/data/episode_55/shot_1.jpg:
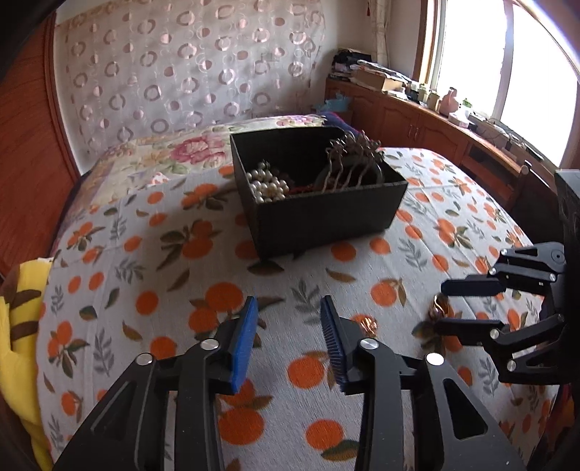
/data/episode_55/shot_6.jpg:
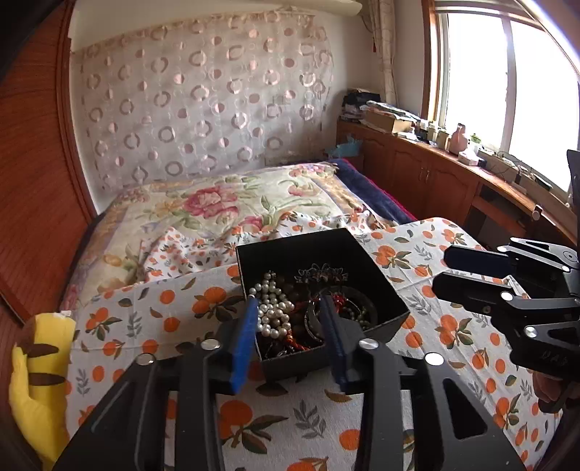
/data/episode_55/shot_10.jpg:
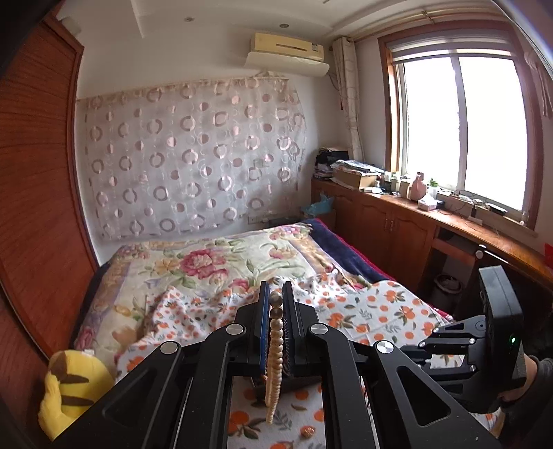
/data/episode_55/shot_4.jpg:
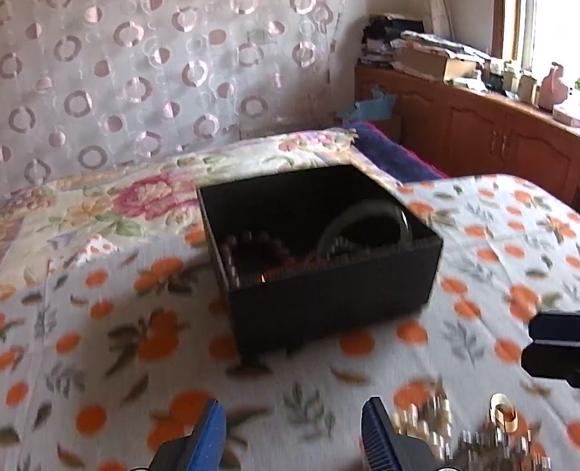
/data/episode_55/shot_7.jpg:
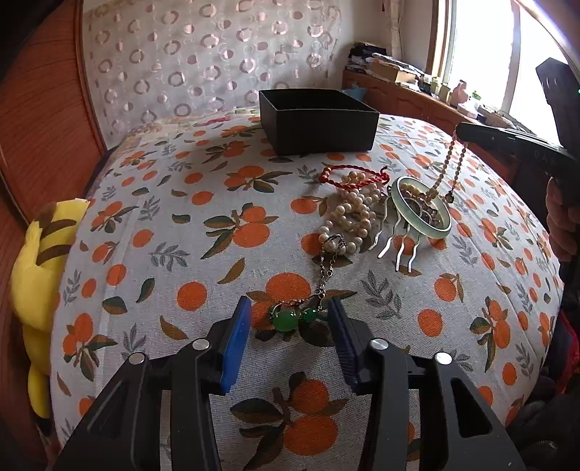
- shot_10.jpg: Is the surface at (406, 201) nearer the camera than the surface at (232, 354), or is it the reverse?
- the surface at (232, 354)
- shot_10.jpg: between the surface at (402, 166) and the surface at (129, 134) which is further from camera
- the surface at (402, 166)
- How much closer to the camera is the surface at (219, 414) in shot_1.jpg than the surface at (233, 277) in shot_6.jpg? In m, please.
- 0.170 m
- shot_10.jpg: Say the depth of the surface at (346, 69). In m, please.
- 1.630 m
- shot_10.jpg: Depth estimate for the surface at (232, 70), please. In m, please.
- 1.597 m
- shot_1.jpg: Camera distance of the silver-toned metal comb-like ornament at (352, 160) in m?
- 0.198 m
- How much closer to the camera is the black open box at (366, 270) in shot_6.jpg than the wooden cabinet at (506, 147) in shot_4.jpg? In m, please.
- 1.110 m
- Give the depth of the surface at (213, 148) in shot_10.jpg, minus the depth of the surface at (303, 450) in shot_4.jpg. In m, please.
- 1.683 m
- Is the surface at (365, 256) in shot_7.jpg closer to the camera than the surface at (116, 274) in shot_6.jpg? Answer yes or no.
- yes
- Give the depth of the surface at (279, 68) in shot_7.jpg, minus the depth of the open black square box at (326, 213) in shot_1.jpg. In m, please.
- 1.415 m
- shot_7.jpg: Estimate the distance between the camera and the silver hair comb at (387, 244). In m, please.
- 0.162 m
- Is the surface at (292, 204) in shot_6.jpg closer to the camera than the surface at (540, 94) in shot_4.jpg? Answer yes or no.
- yes
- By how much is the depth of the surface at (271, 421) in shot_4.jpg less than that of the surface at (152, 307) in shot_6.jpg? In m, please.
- 0.058 m
